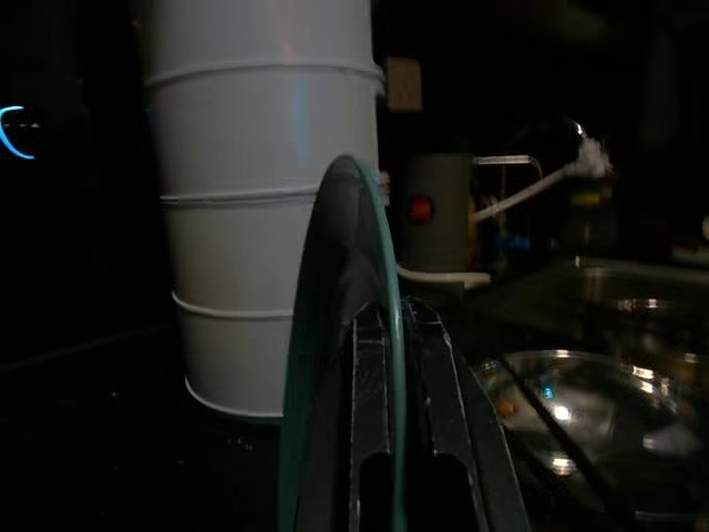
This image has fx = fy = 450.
Comparing pixel (439, 444) and pixel (599, 384), the more distant object is pixel (599, 384).
The depth at pixel (442, 431) is seven centimetres.
In camera coordinates, pixel (232, 310) has a depth of forty-one centimetres.
Pixel (366, 448) lies at roughly seven centimetres from the camera.
Pixel (439, 444) and pixel (319, 471) are two centimetres apart.
